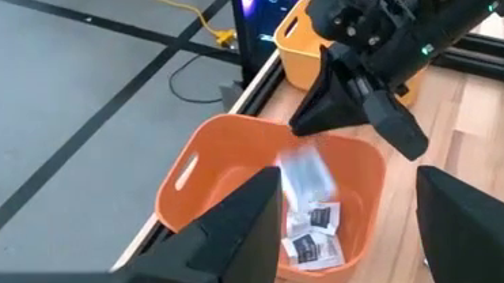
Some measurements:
Give the distance from the end effector fingertips to the orange bin at [237, 143]. Use m. Leave out the unit.
0.402

Give the distance from the end effector fingertips to the small packet at [313, 251]. Use m. Leave out the unit.
0.357

